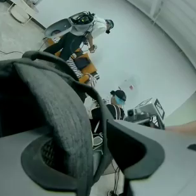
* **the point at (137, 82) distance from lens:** 1.94 m.
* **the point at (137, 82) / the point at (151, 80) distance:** 0.38 m.
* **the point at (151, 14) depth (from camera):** 1.63 m.
